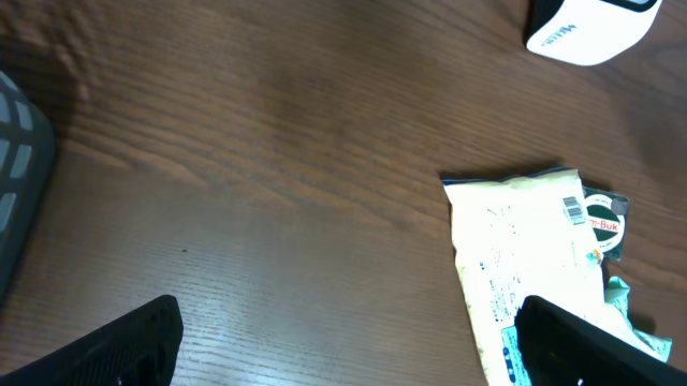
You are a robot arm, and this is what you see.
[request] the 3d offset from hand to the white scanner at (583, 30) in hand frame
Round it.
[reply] Right 21 centimeters / up 7 centimeters / forward 26 centimeters.
